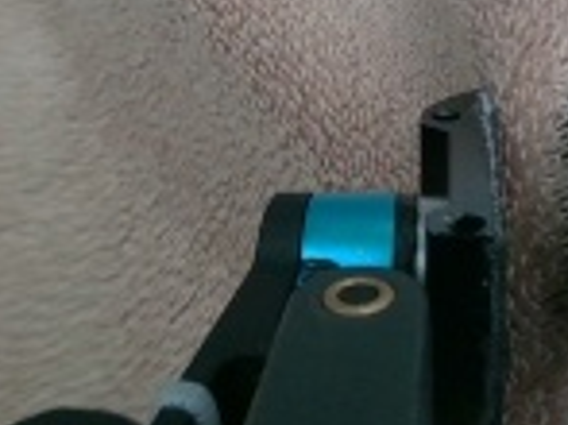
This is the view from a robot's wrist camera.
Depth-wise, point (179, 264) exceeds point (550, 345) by 5 centimetres.
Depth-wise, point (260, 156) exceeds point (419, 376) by 9 centimetres.
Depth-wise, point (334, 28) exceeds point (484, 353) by 8 centimetres.
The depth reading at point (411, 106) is 14 centimetres.
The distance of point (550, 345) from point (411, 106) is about 5 centimetres.
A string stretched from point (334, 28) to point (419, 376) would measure 11 centimetres.
